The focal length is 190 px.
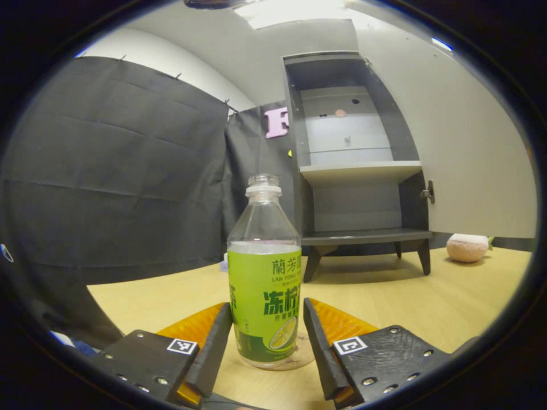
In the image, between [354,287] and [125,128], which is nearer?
[354,287]

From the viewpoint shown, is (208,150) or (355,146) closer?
(355,146)

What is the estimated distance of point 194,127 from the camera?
114.6 centimetres

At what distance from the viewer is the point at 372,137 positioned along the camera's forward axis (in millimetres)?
711

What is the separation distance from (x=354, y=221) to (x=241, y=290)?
0.700 metres

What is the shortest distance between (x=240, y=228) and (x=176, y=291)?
0.410 metres

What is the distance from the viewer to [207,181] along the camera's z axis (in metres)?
1.198

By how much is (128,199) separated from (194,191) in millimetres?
445

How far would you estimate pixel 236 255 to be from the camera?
11.4cm

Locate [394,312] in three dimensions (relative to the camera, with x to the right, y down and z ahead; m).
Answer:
(0.239, 0.233, 0.233)

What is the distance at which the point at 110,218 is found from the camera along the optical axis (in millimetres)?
622

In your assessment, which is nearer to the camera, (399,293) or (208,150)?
(399,293)

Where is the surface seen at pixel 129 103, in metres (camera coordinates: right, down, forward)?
(-0.862, -0.716, 0.678)

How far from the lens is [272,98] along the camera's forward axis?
2.872 metres

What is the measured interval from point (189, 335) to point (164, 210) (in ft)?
3.297

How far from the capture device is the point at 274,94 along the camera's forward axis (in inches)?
107.81

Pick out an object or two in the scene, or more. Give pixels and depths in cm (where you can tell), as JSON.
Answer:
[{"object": "round coaster", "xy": [299, 356]}, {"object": "dark cabinet", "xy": [355, 171], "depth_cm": 49.0}, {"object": "clear bottle", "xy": [265, 273]}, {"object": "plush toy", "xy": [467, 247]}]

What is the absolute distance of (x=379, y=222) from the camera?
0.672 m
